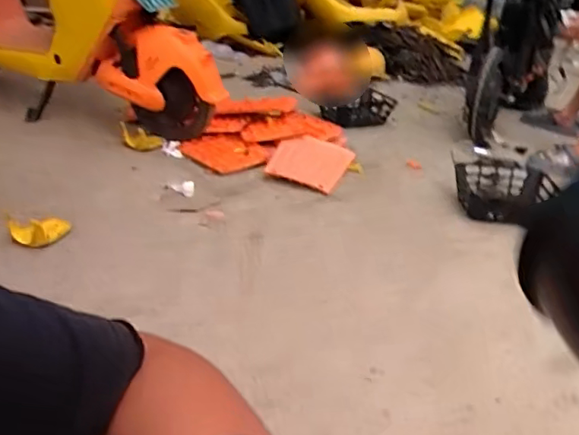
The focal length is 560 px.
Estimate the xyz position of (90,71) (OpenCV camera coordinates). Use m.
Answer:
(-0.677, -0.494, 1.902)

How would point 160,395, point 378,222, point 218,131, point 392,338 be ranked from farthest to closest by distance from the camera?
point 218,131 > point 378,222 > point 392,338 > point 160,395

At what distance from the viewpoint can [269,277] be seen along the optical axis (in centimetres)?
135.9

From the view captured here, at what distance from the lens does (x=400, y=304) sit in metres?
1.37

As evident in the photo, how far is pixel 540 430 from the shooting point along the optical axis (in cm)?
104.8

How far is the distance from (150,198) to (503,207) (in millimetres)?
1067

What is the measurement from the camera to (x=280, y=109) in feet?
6.85

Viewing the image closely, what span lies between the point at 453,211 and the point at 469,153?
0.45 metres

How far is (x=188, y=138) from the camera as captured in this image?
6.665 ft

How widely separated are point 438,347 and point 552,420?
0.26 meters

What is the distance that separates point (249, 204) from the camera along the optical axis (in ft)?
5.26

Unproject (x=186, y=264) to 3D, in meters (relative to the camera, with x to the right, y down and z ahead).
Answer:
(-0.253, 0.115, 1.377)

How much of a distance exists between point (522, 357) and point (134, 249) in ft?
3.08

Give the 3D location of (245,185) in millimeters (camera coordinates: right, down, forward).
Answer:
(-134, -99, 1720)

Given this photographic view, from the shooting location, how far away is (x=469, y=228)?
174.0 cm

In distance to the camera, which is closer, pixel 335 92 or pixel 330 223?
pixel 330 223

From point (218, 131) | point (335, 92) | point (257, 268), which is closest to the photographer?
point (257, 268)

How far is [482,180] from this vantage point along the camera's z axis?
1.93 m

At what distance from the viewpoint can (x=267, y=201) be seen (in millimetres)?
1660

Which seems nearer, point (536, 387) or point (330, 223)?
point (536, 387)

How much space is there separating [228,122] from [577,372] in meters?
1.35

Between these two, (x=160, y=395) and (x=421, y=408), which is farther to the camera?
(x=421, y=408)

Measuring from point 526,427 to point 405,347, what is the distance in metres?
0.28
